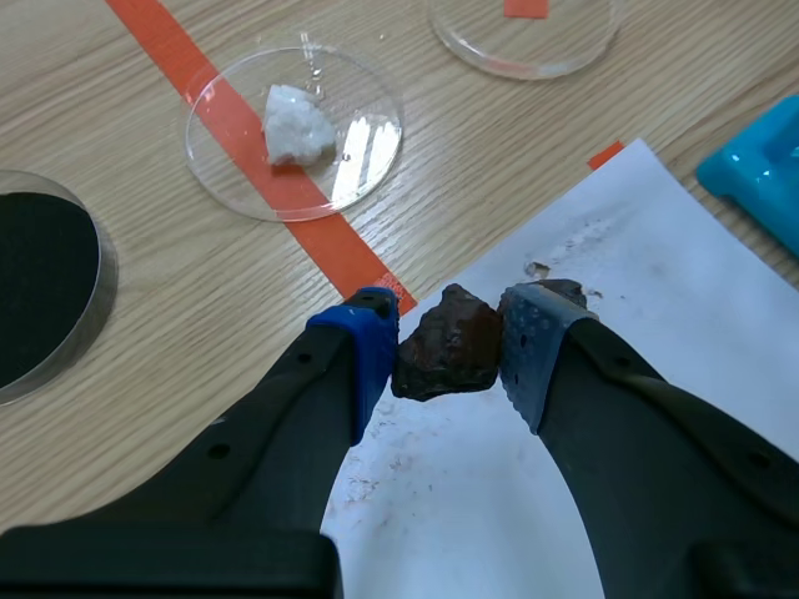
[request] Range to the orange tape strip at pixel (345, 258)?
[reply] 7.3 in
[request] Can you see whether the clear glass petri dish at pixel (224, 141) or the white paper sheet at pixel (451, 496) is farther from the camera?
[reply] the clear glass petri dish
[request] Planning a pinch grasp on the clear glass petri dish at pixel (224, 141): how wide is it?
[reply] 3.6 in
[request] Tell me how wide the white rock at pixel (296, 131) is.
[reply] 1.0 in
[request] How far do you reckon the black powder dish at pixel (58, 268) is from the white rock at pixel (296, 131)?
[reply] 4.0 in
